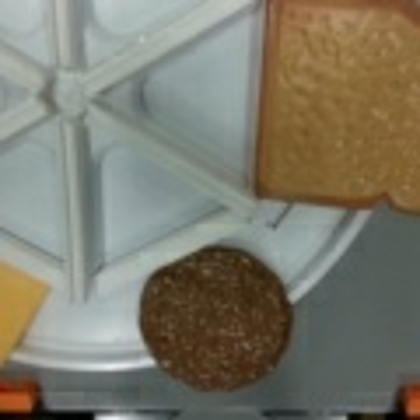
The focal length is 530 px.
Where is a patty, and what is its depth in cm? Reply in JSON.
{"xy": [211, 320], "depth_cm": 25.3}
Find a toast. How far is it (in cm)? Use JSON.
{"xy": [341, 113], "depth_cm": 20.6}
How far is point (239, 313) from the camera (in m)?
0.25
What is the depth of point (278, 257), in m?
0.25
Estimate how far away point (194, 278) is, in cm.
24.9
